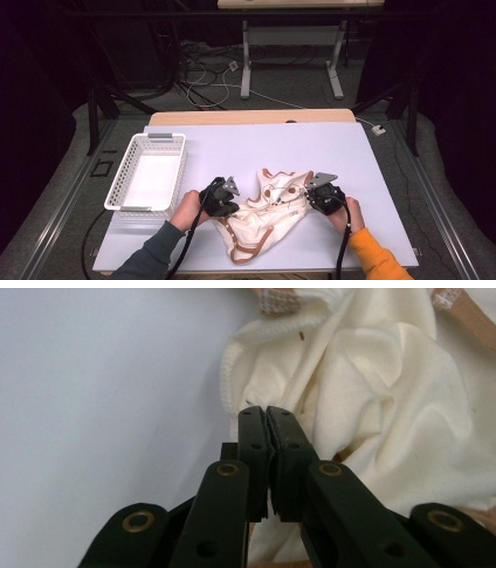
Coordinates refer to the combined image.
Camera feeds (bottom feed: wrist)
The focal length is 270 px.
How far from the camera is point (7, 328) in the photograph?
134mm

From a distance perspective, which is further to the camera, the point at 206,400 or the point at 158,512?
the point at 206,400

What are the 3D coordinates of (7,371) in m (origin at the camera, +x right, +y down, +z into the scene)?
(-0.119, -0.028, 0.130)

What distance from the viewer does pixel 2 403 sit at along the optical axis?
12.8 cm

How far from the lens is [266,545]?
103 millimetres

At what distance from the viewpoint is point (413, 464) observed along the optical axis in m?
0.128

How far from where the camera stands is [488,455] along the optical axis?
13.6cm

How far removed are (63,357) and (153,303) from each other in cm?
5.3

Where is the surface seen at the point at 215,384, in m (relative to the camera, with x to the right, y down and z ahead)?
(-0.015, -0.021, 0.126)

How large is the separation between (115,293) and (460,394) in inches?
7.23

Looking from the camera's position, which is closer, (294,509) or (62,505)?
(294,509)

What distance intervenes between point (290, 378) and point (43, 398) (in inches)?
4.73

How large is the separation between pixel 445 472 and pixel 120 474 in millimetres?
154

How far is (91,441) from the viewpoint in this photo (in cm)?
12.5

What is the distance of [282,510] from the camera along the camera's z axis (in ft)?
0.284

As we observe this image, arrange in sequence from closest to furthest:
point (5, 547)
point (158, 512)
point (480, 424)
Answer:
point (158, 512)
point (5, 547)
point (480, 424)

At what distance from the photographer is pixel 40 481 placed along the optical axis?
0.122 meters

